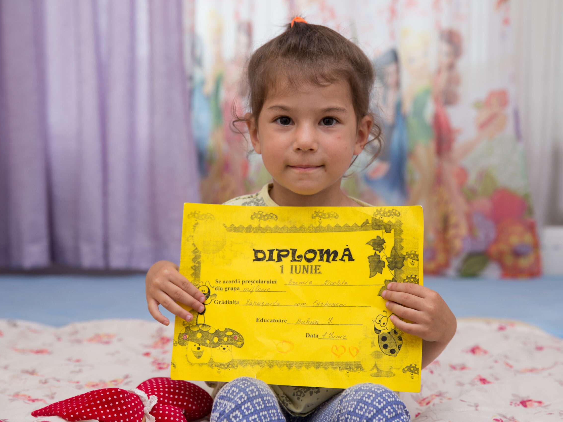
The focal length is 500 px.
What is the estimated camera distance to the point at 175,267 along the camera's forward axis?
2.49ft

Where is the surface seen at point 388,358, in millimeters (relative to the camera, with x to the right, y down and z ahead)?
(149, 206, 697)

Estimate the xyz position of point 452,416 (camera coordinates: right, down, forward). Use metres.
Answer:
(0.26, 0.32, 0.77)

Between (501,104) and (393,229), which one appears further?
(501,104)

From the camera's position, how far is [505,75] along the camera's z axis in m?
1.97

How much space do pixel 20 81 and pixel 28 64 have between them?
0.25 feet

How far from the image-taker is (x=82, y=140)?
211 centimetres

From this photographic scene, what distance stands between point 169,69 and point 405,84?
3.16ft

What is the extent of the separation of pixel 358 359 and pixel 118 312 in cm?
106

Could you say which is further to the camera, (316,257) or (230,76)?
(230,76)

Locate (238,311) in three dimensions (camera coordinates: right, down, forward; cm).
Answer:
(-6, 14, 72)

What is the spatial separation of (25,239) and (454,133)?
1798 mm

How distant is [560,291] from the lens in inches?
69.1

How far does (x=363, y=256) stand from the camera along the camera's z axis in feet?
2.38

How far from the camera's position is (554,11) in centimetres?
210

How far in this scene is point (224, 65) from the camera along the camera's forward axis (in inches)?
82.9

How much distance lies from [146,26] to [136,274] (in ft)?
3.42

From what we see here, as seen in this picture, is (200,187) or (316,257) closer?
(316,257)

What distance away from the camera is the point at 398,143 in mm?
2044

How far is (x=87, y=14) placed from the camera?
6.76 ft

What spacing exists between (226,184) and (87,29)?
2.75 ft
